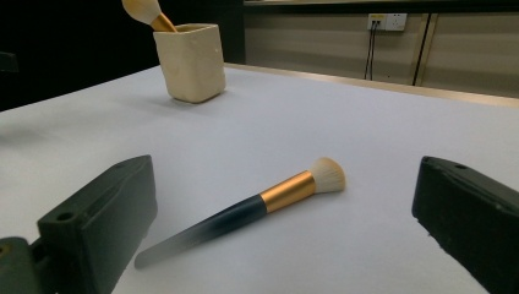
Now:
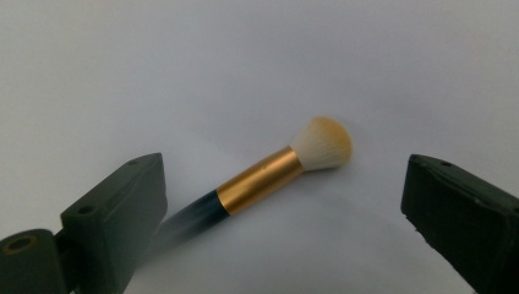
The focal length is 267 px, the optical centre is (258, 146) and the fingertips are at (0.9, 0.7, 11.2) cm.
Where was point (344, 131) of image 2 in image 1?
[341, 169]
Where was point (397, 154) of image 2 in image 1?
[383, 185]
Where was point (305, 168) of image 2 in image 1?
[316, 189]
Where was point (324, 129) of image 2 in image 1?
[328, 162]
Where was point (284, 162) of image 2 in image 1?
[304, 178]
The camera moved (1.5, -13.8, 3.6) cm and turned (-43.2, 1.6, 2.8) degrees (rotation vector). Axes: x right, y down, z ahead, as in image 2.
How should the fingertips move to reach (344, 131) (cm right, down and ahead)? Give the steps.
In image 1: (341, 169)
Lens distortion: small
Corrected for the turn = (341, 169) rotated by (43.2, -1.6, -2.8) degrees = (349, -70)
Parallax in y = -70 - 131 = -201 px
Pixels from centre = -70 - 146 = -216 px
Depth = (focal length * move down - pixels from centre * move ahead) / parallax = (267 * (-13.8) - (-216) * 3.6) / (-201) = (-3684.6 - (-777.6)) / (-201) = -2907 / (-201) = 14.5 cm
Right of the camera = (x - centre x) * depth / focal length = (344 - 258) * 14.5 / 267 = 4.7 cm
Down from the camera = (y - centre y) * depth / focal length = (131 - 146) * 14.5 / 267 = -0.8 cm
From the fingertips = (right, down, depth) - fingertips = (4.7, -0.8, 14.5) - (0.9, 0.7, 11.2) = (3.8, -1.5, 3.3) cm
Between the fingers? no
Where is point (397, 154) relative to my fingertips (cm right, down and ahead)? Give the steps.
In image 1: (383, 185)
Lens distortion: small
Corrected for the turn = (383, 185) rotated by (43.2, -1.6, -2.8) degrees = (396, -47)
Parallax in y = -47 - 154 = -201 px
Pixels from centre = -47 - 146 = -193 px
Depth = (focal length * move down - pixels from centre * move ahead) / parallax = (267 * (-13.8) - (-193) * 3.6) / (-201) = (-3684.6 - (-694.8)) / (-201) = -2989.8 / (-201) = 14.9 cm
Right of the camera = (x - centre x) * depth / focal length = (397 - 258) * 14.9 / 267 = 7.8 cm
Down from the camera = (y - centre y) * depth / focal length = (154 - 146) * 14.9 / 267 = 0.4 cm
From the fingertips = (right, down, depth) - fingertips = (7.8, 0.4, 14.9) - (0.9, 0.7, 11.2) = (6.9, -0.3, 3.7) cm
Between the fingers? no
